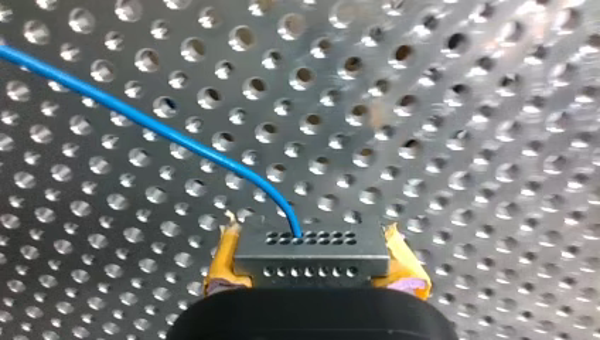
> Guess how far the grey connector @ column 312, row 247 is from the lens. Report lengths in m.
0.12
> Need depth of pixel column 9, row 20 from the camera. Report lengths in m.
0.17
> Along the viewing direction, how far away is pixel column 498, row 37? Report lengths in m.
0.16
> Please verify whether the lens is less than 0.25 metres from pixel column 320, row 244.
Yep
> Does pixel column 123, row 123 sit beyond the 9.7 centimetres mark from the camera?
Yep
